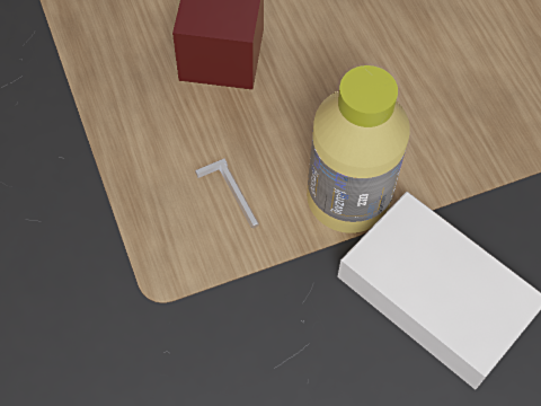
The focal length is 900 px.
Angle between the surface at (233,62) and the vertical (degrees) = 0
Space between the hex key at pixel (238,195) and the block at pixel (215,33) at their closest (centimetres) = 5.7
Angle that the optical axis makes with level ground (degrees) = 62
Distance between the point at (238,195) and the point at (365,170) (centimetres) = 10.2
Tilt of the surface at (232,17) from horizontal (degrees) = 0
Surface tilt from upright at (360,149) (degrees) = 31
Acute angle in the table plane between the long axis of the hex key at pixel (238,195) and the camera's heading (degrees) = 28
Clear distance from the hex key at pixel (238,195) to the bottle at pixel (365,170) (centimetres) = 3.3
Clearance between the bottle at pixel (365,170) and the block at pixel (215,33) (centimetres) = 7.3
